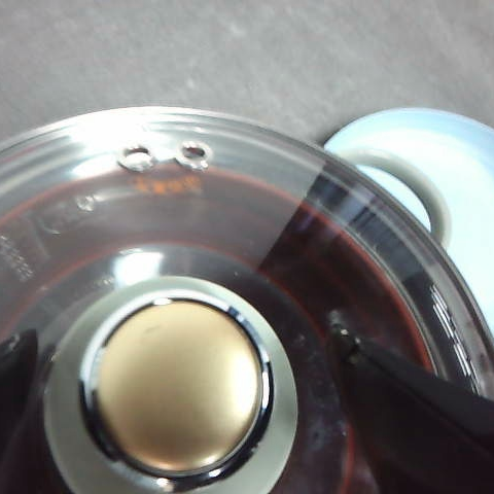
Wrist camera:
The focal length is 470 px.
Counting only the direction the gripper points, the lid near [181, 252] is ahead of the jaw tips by 8.9cm.
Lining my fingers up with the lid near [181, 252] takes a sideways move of 0.1cm left.
